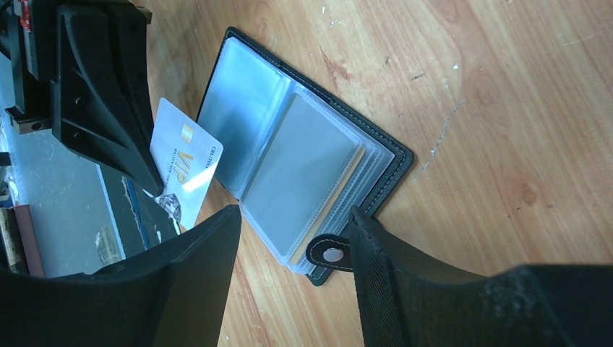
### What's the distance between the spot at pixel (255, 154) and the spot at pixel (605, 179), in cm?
approx. 17.4 centimetres

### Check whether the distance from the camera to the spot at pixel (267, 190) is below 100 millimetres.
no

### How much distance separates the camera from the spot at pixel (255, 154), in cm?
approx. 21.0 centimetres

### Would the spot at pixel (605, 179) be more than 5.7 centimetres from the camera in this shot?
yes

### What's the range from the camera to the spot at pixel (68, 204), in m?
approx. 0.450 metres

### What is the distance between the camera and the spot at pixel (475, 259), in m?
approx. 0.144 metres

